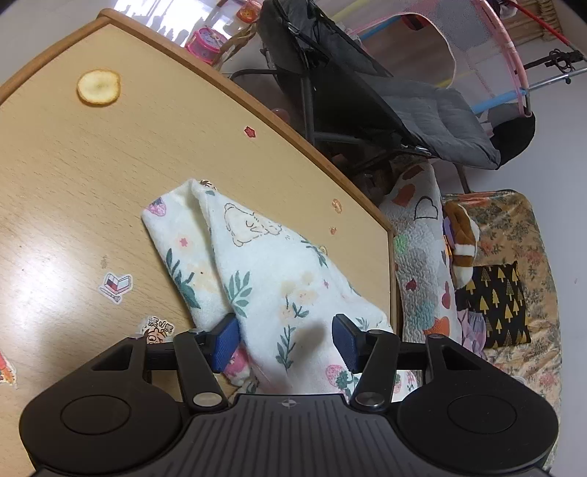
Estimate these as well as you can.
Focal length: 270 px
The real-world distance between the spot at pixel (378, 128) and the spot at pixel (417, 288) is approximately 52.2 centimeters.
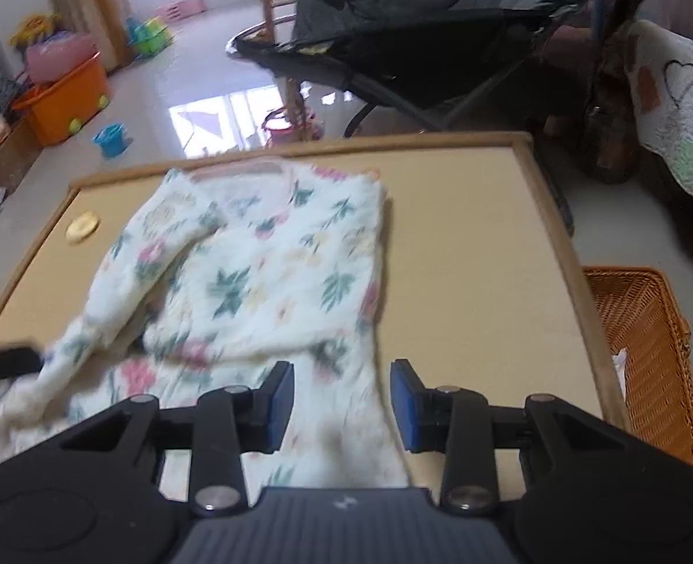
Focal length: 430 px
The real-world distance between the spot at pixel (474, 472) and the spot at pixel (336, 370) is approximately 15.7 centimeters.
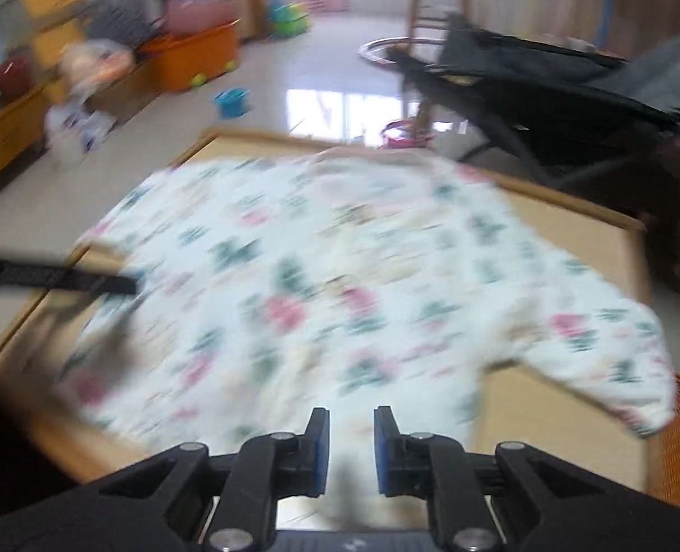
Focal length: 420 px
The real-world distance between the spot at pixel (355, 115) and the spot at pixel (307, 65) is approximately 79.3 centimeters.
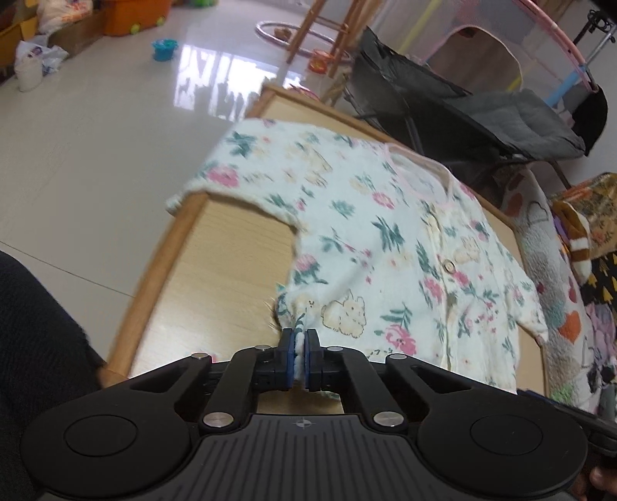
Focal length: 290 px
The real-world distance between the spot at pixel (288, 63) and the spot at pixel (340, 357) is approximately 187.8 centimeters.
